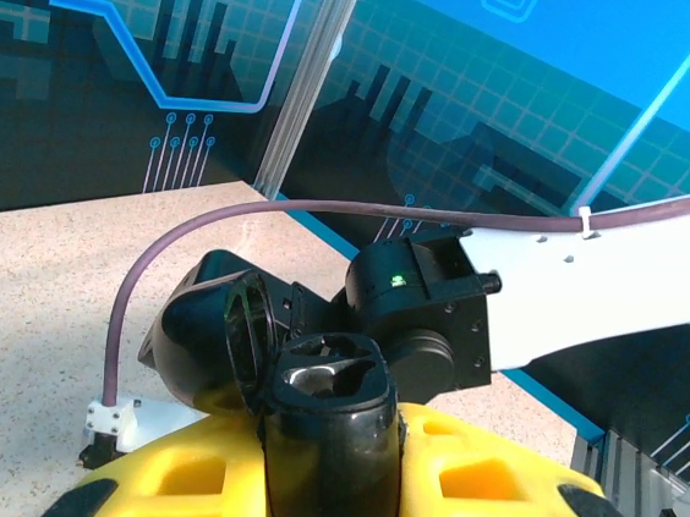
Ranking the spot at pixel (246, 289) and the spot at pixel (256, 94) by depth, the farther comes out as the spot at pixel (256, 94).
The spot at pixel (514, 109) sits 71.0 cm from the camera.
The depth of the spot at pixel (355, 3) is 79.4 cm.
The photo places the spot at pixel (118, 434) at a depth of 26.1 cm.
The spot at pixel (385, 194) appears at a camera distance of 84.7 cm.
